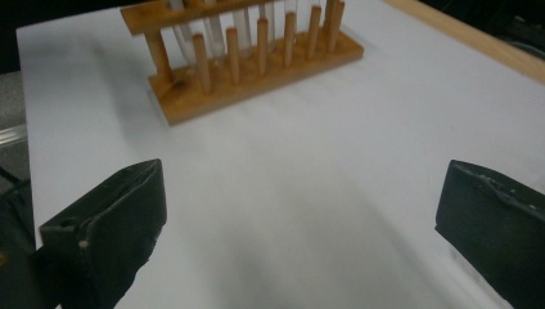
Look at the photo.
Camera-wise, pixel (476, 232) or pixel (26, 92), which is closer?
Pixel (476, 232)
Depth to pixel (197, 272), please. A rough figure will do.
18cm
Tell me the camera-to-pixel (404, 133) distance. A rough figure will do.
27cm
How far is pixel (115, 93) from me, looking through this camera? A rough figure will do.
30cm
